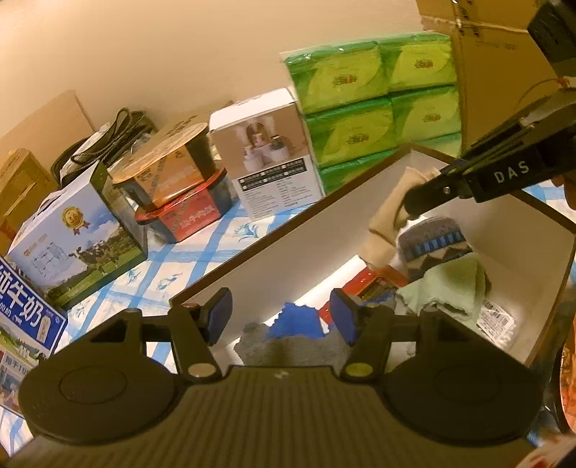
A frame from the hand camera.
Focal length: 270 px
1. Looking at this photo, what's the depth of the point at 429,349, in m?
0.061 m
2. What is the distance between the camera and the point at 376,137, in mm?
360 mm
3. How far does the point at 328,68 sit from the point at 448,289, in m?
0.293 m
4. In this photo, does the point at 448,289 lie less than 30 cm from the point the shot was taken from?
yes
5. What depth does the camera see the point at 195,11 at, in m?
0.710 m
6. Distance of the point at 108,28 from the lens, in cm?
75.5 cm
